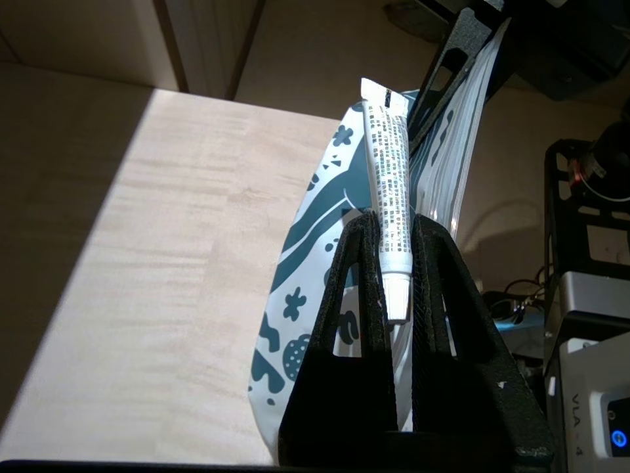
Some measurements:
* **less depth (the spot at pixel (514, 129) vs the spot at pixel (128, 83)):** The spot at pixel (128, 83)
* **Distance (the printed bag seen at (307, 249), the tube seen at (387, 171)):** 7cm
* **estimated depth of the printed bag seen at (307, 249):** 19cm
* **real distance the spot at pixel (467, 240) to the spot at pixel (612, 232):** 64cm
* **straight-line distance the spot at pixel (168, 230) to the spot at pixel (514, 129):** 137cm
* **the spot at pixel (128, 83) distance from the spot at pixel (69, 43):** 5cm
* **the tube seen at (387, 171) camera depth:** 13cm
